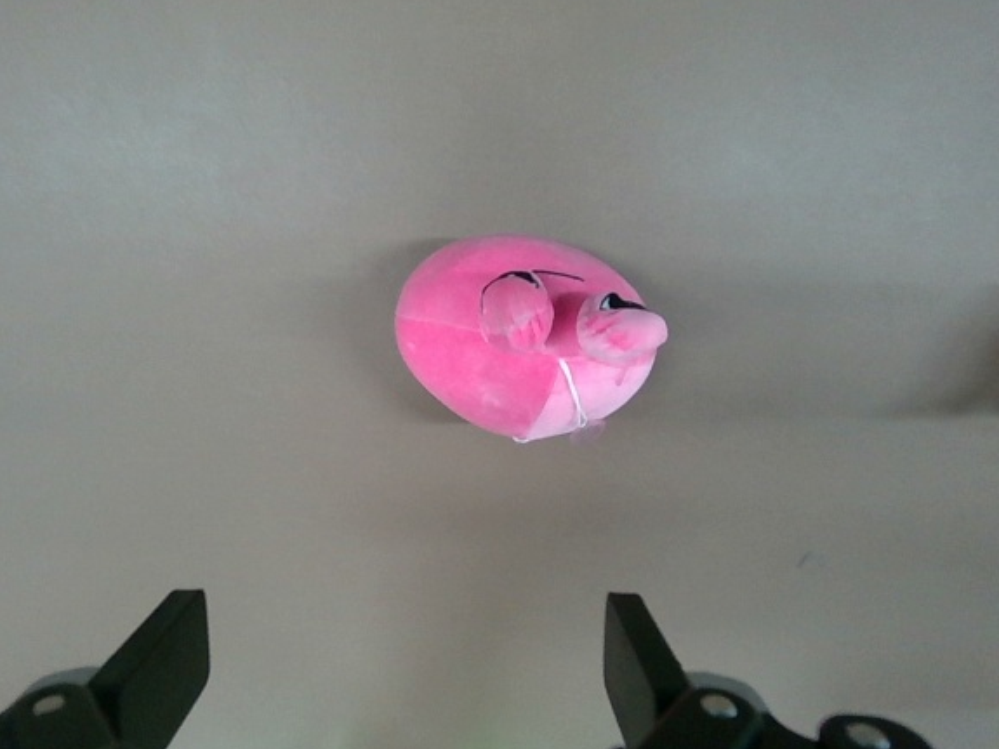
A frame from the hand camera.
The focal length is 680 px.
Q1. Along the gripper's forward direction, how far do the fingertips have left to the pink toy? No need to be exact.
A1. ~23 cm

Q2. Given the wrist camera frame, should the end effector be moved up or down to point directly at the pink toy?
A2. up

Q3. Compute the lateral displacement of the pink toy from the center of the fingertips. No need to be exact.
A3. right: 5 cm

